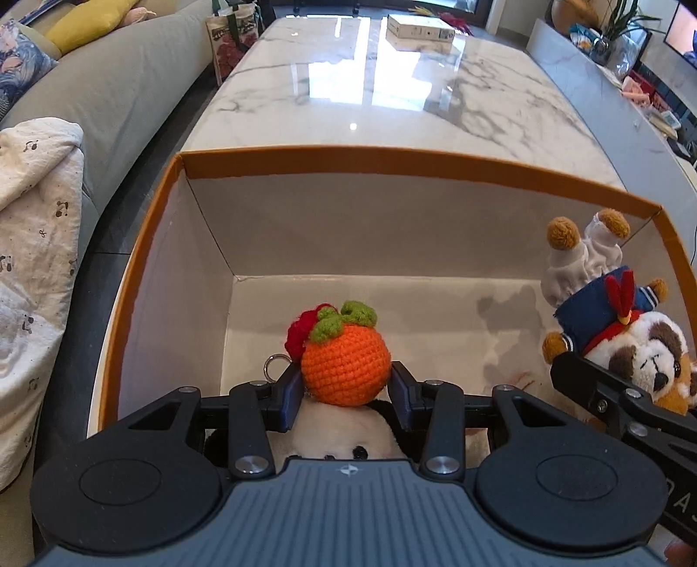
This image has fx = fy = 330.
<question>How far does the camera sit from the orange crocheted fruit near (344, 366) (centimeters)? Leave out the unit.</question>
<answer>11.7</answer>
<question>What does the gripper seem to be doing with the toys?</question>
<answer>Picking up or placing a toy in a box</answer>
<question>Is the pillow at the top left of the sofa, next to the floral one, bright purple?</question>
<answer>No, it's yellow</answer>
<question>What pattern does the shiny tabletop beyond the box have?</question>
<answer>Grey marble-like veins</answer>
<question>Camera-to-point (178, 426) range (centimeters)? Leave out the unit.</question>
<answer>7.1</answer>
